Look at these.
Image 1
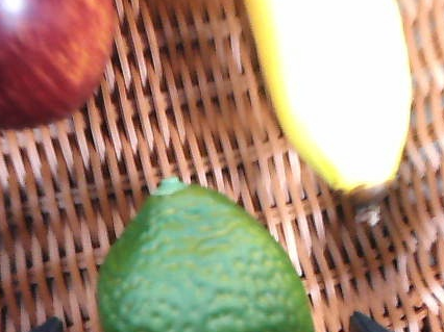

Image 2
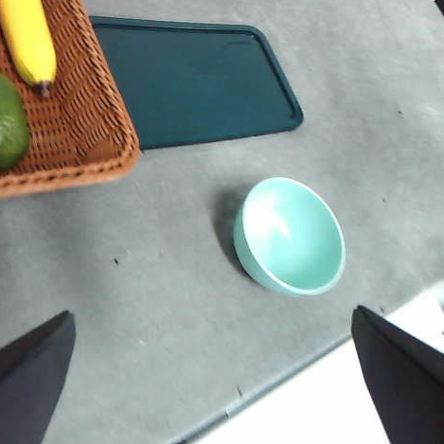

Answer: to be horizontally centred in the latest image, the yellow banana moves right.
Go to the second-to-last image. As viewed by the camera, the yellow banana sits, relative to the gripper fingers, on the right.
